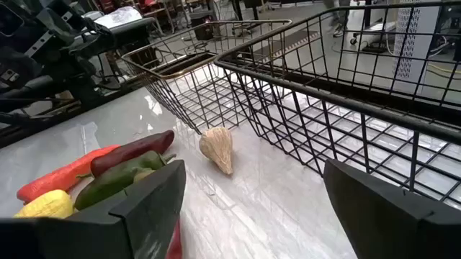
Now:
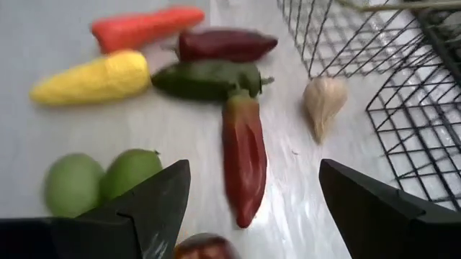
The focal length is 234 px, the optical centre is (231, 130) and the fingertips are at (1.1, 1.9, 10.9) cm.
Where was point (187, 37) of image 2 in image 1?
[96, 161]
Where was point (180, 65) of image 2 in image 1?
[92, 180]
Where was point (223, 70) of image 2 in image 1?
[127, 166]
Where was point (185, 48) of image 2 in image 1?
[97, 169]
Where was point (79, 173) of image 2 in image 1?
out of view
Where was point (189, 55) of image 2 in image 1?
[102, 173]
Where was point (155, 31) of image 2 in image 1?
[75, 173]
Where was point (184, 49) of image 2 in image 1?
[96, 170]
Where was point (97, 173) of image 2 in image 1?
out of view
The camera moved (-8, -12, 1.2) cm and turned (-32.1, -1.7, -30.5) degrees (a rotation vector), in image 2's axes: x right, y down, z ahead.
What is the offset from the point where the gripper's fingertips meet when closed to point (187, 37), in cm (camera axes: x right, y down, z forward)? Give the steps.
Same point in image 1: (96, 161)
Lens distortion: small
Corrected for the turn = (96, 161) rotated by (32.1, 1.7, 30.5) degrees = (123, -58)
Shift in y = -58 - 37 = -95 px
Pixels from centre = -58 - 130 = -188 px
Depth = (focal length * move down - pixels from centre * move ahead) / shift = (234 * (-12) - (-188) * 1.2) / (-95) = (-2808 - (-225.6)) / (-95) = -2582.4 / (-95) = 27.2 cm
Right of the camera = (x - centre x) * depth / focal length = (187 - 231) * 27.2 / 234 = -5.1 cm
Down from the camera = (y - centre y) * depth / focal length = (37 - 130) * 27.2 / 234 = -10.8 cm
From the fingertips = (right, down, depth) - fingertips = (-5.1, -10.8, 27.2) - (1.1, 1.9, 10.9) = (-6.2, -12.7, 16.3) cm
Would the fingertips close on that exact spot? no
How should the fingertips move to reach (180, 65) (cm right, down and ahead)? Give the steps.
Same point in image 1: (92, 180)
Lens distortion: small
Corrected for the turn = (92, 180) rotated by (32.1, 1.7, 30.5) degrees = (114, -37)
Shift in y = -37 - 65 = -102 px
Pixels from centre = -37 - 130 = -167 px
Depth = (focal length * move down - pixels from centre * move ahead) / shift = (234 * (-12) - (-167) * 1.2) / (-102) = (-2808 - (-200.4)) / (-102) = -2607.6 / (-102) = 25.6 cm
Right of the camera = (x - centre x) * depth / focal length = (180 - 231) * 25.6 / 234 = -5.6 cm
Down from the camera = (y - centre y) * depth / focal length = (65 - 130) * 25.6 / 234 = -7.1 cm
From the fingertips = (right, down, depth) - fingertips = (-5.6, -7.1, 25.6) - (1.1, 1.9, 10.9) = (-6.7, -9.0, 14.7) cm
Would the fingertips close on that exact spot? no
